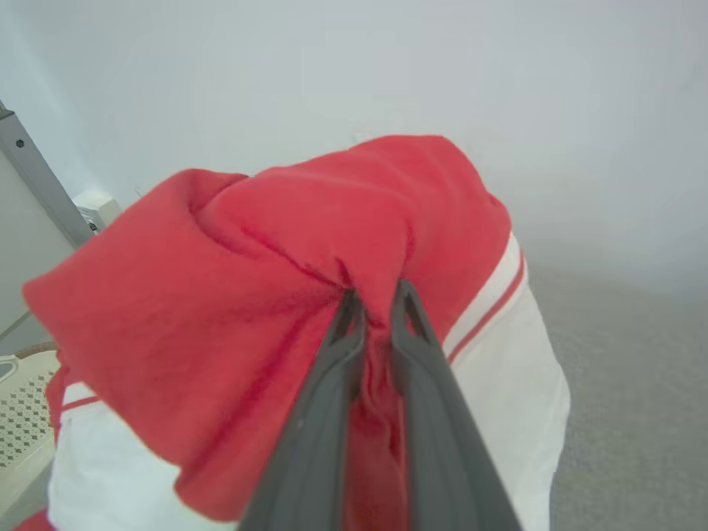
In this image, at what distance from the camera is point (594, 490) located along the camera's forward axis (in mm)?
170

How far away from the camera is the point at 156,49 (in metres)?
0.50

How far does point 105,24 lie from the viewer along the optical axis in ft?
1.66

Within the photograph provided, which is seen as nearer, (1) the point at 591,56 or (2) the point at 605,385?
(2) the point at 605,385

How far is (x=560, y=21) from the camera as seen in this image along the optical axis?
307 millimetres

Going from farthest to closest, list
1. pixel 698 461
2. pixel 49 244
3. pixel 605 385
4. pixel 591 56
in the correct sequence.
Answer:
1. pixel 49 244
2. pixel 591 56
3. pixel 605 385
4. pixel 698 461

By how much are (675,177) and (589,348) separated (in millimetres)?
227

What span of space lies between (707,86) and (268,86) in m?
0.45

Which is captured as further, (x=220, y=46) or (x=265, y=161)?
(x=265, y=161)

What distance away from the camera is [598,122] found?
13.20 inches

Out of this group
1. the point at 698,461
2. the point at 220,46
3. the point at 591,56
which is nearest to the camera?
the point at 698,461

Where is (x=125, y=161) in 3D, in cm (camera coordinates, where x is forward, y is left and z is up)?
(66.6, 40.8, 18.5)

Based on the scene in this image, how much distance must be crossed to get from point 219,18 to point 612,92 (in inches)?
17.02

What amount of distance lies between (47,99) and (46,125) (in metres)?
0.04

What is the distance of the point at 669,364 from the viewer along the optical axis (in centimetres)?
22.8

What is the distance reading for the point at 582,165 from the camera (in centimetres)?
36.2

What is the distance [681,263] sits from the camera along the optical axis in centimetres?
37.2

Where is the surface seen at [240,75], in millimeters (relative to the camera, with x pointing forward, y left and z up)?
(469, 141, 240)

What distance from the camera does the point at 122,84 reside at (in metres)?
0.56

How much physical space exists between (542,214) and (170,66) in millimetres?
520

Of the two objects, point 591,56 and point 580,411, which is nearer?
point 580,411

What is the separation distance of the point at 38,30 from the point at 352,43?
52.2 centimetres

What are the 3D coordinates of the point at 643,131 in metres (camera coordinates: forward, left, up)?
(0.324, -0.274, 0.127)
